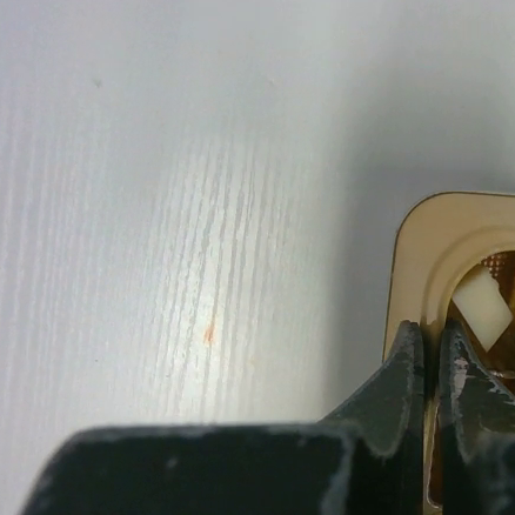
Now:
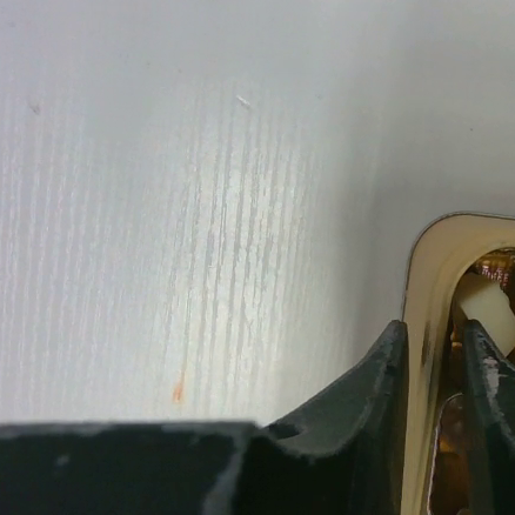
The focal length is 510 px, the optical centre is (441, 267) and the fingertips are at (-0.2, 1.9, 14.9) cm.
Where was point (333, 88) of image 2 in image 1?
[342, 74]
